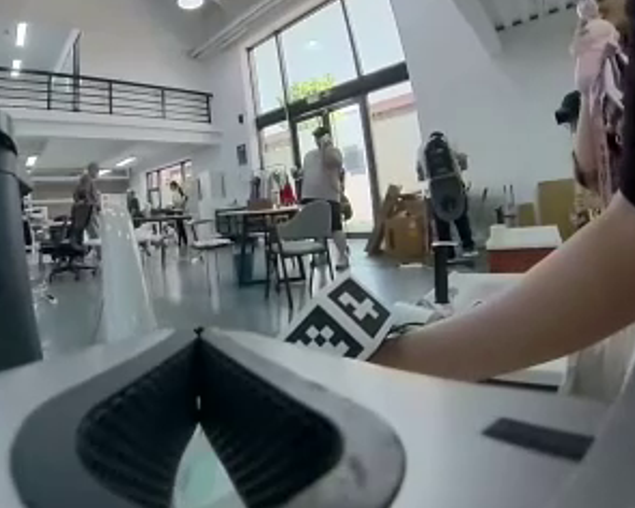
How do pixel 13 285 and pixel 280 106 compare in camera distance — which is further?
pixel 280 106

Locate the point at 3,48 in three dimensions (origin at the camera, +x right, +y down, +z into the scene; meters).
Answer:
(-5.152, -3.379, 3.019)

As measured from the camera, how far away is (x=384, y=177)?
5.266 metres

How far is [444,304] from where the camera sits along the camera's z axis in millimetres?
1019

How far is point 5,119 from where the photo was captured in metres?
0.362

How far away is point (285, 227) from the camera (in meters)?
2.509

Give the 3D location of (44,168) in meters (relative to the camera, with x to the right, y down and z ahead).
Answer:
(-4.965, -1.392, 4.443)

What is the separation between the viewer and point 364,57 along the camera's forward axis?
15.783 feet

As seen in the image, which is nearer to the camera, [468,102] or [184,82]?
[468,102]

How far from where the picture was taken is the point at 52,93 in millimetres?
3866

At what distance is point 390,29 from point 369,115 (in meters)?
1.387

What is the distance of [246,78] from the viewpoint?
580.2 cm

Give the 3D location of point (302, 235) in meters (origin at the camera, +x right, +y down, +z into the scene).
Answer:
(-0.110, -0.137, 2.558)

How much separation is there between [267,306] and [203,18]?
6.304 metres

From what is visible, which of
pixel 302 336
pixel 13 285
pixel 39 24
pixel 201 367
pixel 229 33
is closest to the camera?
pixel 201 367

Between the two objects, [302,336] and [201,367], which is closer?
[201,367]

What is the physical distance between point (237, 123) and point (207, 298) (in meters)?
4.338

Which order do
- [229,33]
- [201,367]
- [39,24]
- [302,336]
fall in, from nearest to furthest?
1. [201,367]
2. [302,336]
3. [39,24]
4. [229,33]

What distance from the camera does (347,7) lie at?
4.673 m

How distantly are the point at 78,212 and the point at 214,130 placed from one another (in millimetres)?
3768

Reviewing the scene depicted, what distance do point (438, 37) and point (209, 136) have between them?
4.541m

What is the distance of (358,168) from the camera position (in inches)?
213.72

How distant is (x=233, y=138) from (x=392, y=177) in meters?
3.152
